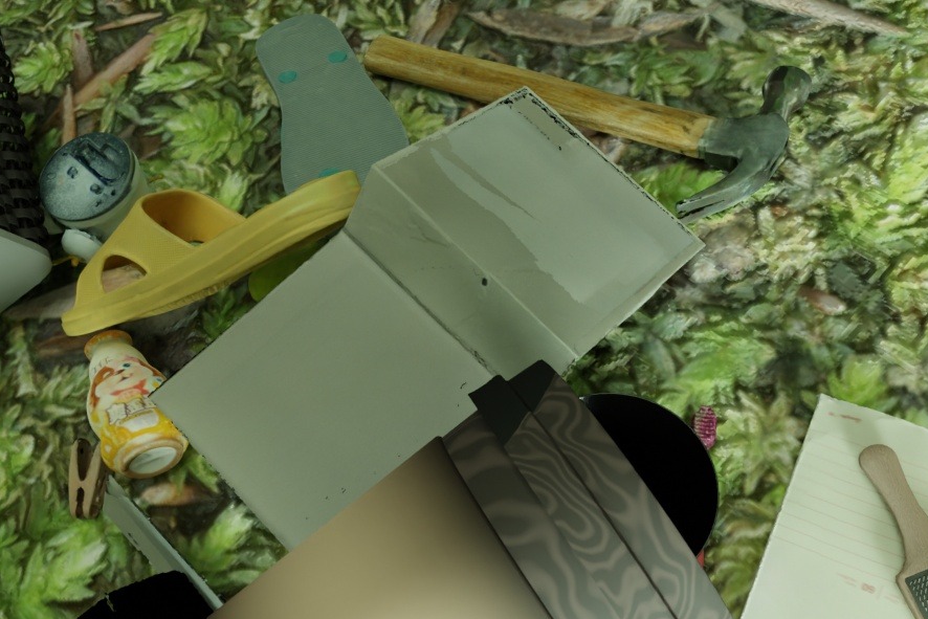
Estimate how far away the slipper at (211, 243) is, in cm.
66.0
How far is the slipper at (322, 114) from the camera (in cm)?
75.7
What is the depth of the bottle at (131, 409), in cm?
69.0
